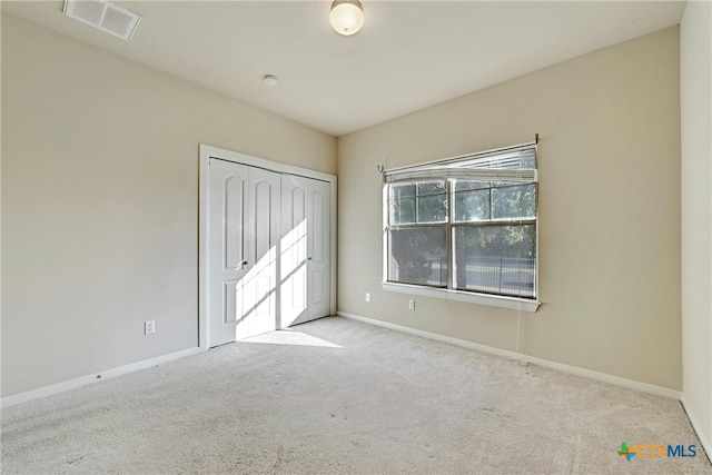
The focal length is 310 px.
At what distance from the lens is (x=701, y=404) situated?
1835 mm

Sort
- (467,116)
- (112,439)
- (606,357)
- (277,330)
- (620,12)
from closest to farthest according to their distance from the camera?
(112,439) → (620,12) → (606,357) → (467,116) → (277,330)

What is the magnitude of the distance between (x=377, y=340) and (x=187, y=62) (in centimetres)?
336

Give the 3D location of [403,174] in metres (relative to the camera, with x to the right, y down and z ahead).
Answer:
(0.60, -0.80, 3.90)

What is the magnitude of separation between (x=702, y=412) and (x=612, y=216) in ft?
4.51

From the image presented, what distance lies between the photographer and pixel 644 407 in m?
2.15

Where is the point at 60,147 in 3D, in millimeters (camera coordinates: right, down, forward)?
(-2268, -692, 2371)

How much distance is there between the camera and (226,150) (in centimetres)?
338

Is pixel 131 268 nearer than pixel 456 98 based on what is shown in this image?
Yes

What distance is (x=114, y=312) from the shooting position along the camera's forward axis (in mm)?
2629

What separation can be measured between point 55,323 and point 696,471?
163 inches

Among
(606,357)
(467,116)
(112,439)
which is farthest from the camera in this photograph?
(467,116)

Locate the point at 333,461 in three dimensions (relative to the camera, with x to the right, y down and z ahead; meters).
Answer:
(-0.12, 1.19, 1.64)

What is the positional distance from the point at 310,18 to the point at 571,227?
269 centimetres

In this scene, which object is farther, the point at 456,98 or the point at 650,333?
the point at 456,98

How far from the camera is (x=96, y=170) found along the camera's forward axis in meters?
2.54

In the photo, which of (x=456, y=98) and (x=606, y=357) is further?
(x=456, y=98)

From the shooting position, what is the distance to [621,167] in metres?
2.45

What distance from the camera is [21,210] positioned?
221 centimetres

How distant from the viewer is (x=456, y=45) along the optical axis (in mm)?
2480

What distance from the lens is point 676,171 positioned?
223cm

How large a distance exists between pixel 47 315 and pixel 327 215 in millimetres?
3078

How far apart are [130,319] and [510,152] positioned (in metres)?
3.86
